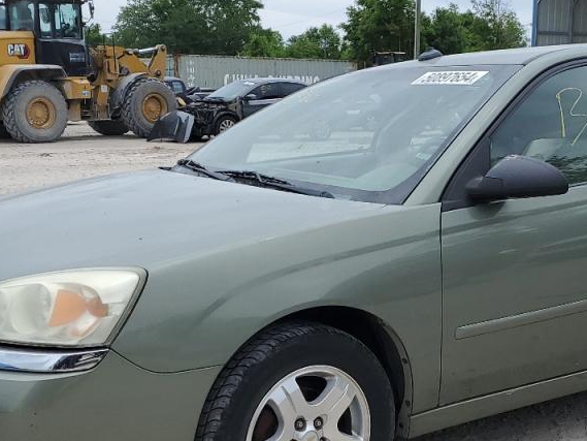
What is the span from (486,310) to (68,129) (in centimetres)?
2608

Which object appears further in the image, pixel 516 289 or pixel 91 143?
pixel 91 143

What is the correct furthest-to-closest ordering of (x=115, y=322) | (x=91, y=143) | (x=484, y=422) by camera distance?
(x=91, y=143), (x=484, y=422), (x=115, y=322)

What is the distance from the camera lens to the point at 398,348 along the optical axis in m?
3.37

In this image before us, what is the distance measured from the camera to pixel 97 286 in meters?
2.94

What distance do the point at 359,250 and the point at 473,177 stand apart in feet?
1.87

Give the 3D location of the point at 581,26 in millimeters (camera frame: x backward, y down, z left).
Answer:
(-35602, -6556, -9747)

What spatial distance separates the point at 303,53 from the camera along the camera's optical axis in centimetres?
8122

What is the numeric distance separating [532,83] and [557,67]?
170mm

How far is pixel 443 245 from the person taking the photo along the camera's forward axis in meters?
3.44

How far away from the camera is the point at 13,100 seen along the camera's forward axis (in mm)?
21025

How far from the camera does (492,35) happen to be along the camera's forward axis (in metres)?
65.6

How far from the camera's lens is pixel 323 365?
10.4ft

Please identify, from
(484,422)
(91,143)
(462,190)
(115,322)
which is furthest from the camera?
(91,143)

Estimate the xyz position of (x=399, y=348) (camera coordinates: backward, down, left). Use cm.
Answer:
(-337, 41, -34)

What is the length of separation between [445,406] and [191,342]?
1.03 meters

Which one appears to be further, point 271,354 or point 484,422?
point 484,422

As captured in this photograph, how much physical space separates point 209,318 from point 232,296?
0.10 m

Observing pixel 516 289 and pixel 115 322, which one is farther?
pixel 516 289

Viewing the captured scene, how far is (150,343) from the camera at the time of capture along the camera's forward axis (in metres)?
2.90

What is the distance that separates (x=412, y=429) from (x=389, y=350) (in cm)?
29

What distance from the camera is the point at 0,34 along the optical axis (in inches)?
844

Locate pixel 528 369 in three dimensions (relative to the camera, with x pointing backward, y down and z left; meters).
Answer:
(-3.71, 0.53, -0.85)
